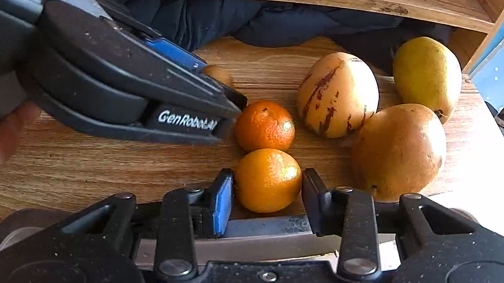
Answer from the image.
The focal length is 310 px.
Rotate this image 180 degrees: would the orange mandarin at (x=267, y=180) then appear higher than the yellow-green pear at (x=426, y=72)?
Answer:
Yes.
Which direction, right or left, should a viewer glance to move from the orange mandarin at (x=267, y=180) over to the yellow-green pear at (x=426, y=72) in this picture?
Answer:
Right.
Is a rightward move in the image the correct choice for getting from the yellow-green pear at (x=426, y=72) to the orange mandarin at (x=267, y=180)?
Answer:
No.
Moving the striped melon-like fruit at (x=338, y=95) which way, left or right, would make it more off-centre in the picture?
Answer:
Right.
